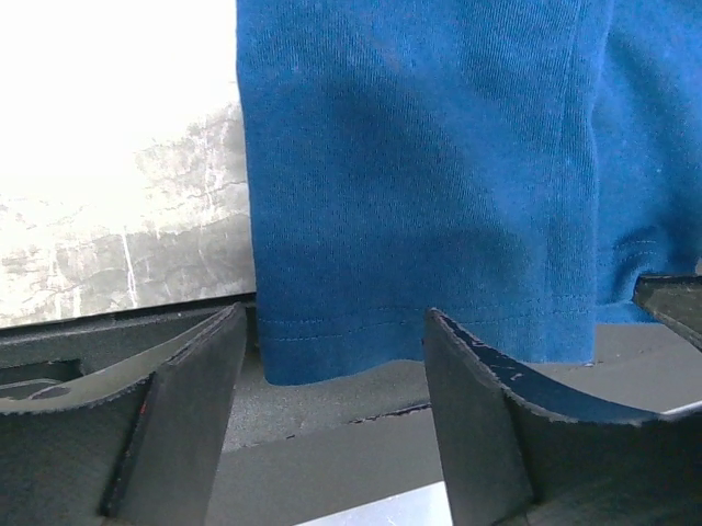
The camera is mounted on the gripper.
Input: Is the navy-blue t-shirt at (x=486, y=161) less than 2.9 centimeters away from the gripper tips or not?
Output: No
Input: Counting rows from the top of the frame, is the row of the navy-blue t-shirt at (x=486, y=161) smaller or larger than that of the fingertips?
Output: Smaller
